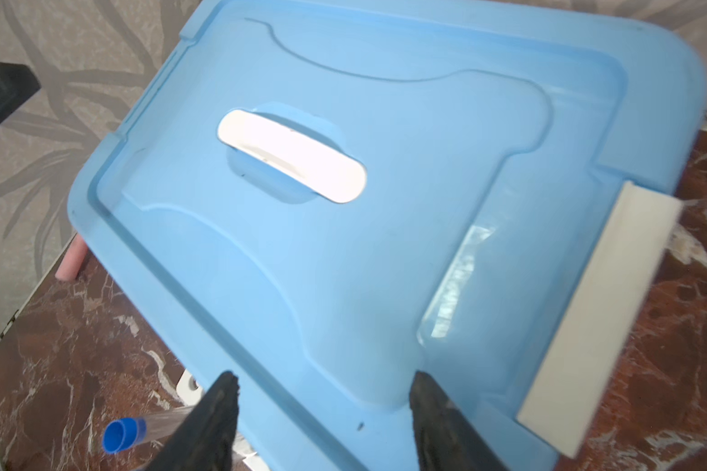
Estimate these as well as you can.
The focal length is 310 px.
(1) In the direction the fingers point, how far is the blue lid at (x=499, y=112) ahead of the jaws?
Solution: 8.8 centimeters.
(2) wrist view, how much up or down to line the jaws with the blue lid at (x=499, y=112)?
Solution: Up: 6.1 centimeters.
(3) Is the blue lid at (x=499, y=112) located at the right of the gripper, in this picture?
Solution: Yes.
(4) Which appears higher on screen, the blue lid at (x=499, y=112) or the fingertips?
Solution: The blue lid at (x=499, y=112).
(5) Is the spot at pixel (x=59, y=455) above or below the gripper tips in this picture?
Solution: Below.
